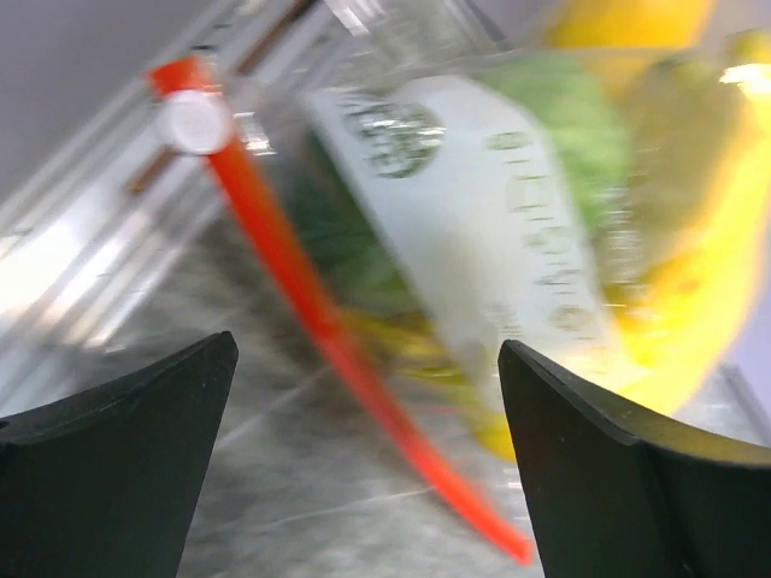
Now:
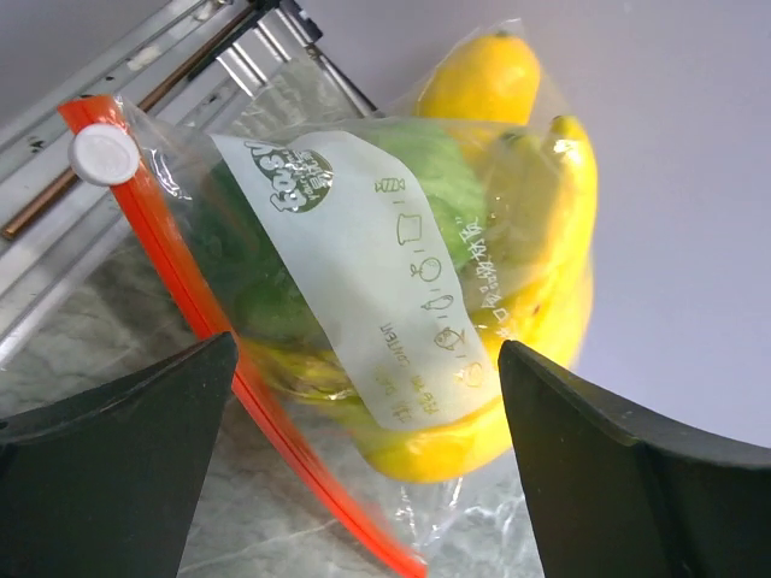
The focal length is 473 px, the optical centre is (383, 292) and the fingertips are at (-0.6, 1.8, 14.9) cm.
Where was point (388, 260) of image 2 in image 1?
[501, 230]
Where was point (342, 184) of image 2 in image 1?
[451, 142]
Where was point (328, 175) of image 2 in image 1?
[436, 131]
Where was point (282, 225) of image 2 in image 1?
[380, 192]
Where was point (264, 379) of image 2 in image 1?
[363, 353]
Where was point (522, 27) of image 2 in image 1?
out of view
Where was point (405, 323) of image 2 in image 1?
[518, 300]
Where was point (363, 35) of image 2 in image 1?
out of view
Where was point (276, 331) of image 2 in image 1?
[377, 305]
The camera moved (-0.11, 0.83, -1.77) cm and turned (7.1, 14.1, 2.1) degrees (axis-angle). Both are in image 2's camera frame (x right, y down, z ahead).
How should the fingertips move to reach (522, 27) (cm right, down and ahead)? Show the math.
Match in image 1: out of view, so can't triangulate
Depth by eye ≈ 26.4 cm
Right of the camera ≈ 7.8 cm
Down from the camera ≈ -15.0 cm
From the fingertips = (right, down, depth) − fingertips = (7.8, -15.0, 26.4) − (-0.6, 1.8, 14.9) = (8.4, -16.8, 11.5) cm
Between the fingers? no
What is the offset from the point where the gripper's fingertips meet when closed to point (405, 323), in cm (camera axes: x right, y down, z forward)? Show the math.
Match in image 1: (518, 300)
Lens distortion: small
With the camera's turn undone = (518, 300) rotated by (-7.1, -14.1, -2.1) degrees = (400, 355)
Shift in y = 355 − 323 = 32 px
Pixels from centre = 355 − 292 = 63 px
Depth = (focal length × move down − pixels from centre × move ahead) / shift = (473 × 0.83 − 63 × (-1.77)) / 32 = (392.59 − (-111.51)) / 32 = 504.1 / 32 = 15.8 cm
Right of the camera = (x − centre x) × depth / focal length = (405 − 383) × 15.8 / 473 = 0.7 cm
Down from the camera = (y − centre y) × depth / focal length = (323 − 292) × 15.8 / 473 = 1.0 cm
From the fingertips = (right, down, depth) − fingertips = (0.7, 1.0, 15.8) − (-0.6, 1.8, 14.9) = (1.3, -0.8, 0.9) cm
Between the fingers? maybe
